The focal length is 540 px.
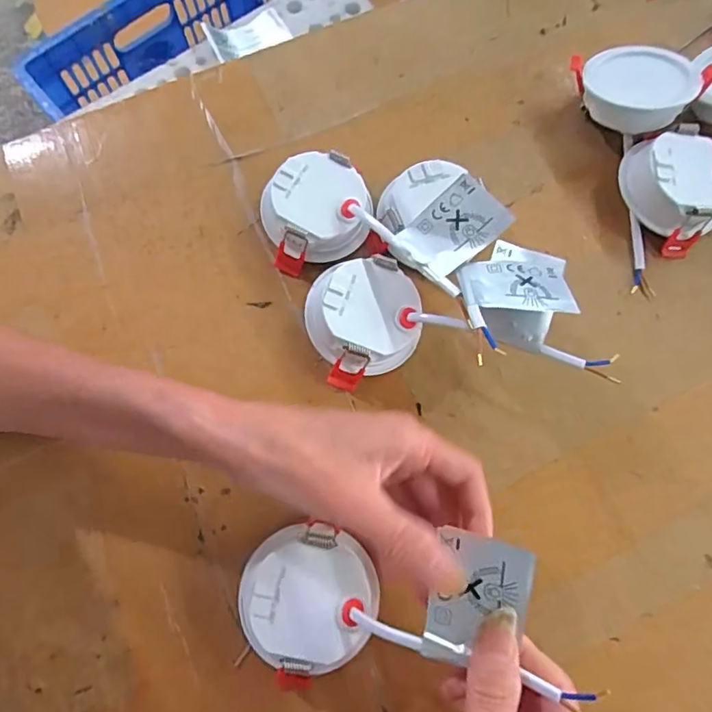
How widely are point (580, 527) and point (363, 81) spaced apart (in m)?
0.333

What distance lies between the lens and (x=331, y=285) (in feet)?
1.031

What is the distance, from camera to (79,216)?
0.368 m

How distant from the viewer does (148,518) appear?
0.311 meters

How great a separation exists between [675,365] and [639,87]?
18.4 cm

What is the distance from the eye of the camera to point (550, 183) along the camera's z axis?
14.79 inches

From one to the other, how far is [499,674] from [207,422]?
0.521ft

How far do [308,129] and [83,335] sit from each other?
20.9cm

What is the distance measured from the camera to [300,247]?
0.346 metres

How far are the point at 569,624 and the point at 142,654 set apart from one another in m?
0.228

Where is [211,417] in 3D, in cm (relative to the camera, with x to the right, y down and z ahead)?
(-6.4, 2.7, 24.2)

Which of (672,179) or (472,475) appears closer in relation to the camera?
(472,475)

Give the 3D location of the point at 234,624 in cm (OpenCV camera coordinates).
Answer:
(-6.5, 14.4, 29.3)

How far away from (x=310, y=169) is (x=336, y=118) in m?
0.071

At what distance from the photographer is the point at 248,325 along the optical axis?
0.346 meters

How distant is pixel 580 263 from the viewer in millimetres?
357

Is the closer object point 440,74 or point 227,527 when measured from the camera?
point 227,527

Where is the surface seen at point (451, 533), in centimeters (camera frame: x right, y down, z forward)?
(4.2, 7.9, 24.1)

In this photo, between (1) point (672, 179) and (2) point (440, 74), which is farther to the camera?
(2) point (440, 74)

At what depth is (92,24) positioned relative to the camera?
0.951 m

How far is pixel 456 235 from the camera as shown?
305 mm

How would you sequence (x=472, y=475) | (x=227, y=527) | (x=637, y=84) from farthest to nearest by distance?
(x=637, y=84) > (x=227, y=527) > (x=472, y=475)

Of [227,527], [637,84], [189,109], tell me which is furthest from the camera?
[189,109]
